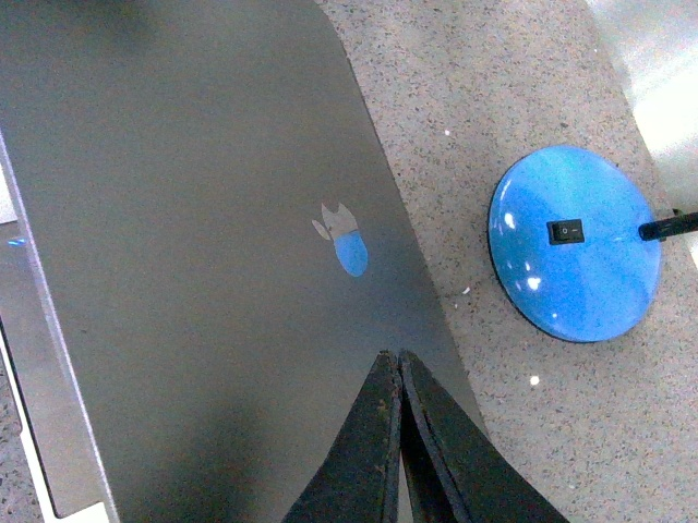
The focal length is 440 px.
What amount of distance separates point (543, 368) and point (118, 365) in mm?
264

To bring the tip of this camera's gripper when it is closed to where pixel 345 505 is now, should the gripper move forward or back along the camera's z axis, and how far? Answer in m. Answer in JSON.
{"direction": "back", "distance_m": 0.042}

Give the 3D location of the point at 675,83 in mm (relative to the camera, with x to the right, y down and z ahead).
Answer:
(258, -145, 340)

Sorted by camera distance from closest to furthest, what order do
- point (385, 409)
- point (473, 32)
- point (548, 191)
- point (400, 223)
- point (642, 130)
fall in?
point (385, 409)
point (400, 223)
point (548, 191)
point (473, 32)
point (642, 130)

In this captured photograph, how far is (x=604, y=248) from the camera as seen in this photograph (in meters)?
0.287

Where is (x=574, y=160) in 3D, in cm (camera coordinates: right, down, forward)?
(16.0, -7.6, 30.7)

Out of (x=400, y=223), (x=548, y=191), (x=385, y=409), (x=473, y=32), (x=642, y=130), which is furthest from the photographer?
(x=642, y=130)

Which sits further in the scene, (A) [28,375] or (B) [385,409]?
(A) [28,375]

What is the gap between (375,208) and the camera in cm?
25.2

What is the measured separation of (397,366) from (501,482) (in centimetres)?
3.9

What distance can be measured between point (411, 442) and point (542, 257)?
226 millimetres

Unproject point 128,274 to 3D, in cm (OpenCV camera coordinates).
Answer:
(-5.5, 0.2, 10.7)

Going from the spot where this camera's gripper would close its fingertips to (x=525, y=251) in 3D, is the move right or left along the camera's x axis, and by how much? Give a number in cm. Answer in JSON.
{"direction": "right", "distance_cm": 10.5}

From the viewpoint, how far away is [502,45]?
13.00 inches

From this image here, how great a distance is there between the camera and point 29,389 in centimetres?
19.4

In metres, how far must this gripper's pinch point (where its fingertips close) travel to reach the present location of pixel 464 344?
0.184

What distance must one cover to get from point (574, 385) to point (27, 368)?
1.027 feet

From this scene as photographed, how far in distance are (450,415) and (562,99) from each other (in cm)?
34.0

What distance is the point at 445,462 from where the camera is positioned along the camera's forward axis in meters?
0.067

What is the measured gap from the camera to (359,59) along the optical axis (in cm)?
28.9

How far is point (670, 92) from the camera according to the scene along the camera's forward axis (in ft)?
1.122

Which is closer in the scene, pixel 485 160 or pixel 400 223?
pixel 400 223

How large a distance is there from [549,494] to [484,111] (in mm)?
259

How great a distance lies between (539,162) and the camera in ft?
0.988

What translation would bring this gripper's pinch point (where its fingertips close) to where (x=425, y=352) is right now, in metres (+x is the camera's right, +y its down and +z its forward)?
(0.035, 0.026, 0.146)

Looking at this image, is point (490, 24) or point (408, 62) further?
point (490, 24)

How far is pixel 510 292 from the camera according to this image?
11.13 inches
